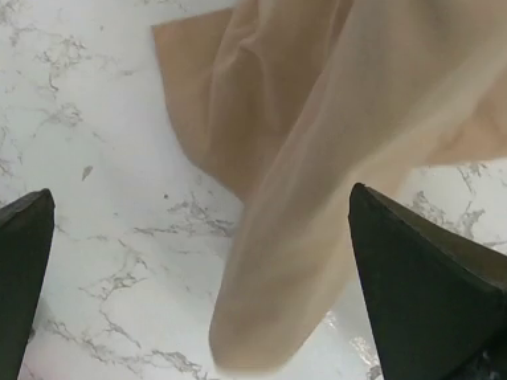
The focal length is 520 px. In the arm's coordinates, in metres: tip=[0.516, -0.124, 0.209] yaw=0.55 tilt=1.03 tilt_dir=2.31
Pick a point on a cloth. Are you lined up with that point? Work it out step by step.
Cloth: pixel (404, 66)
Going straight down, the gripper lands at: (292, 198)
Offset right in the picture ≈ 0.058 m
Offset up in the picture ≈ 0.041 m
Picture right, in the arm's axes = (cos(yaw), sin(yaw)) = (cos(0.55), sin(0.55)) = (0.853, 0.523)
Picture up, in the arm's axes = (-sin(yaw), cos(yaw)) = (-0.523, 0.853)
Move = offset right × picture right + offset up × picture up = 0.058 × (0.853, 0.523) + 0.041 × (-0.523, 0.853) = (0.028, 0.065) m
Target = tip + move = (0.516, -0.124) + (0.028, 0.065) = (0.544, -0.059) m
Distance to move = √(0.028² + 0.065²) = 0.071 m
Lined up (within 0.02 m)? 0.071 ≥ 0.02, so no
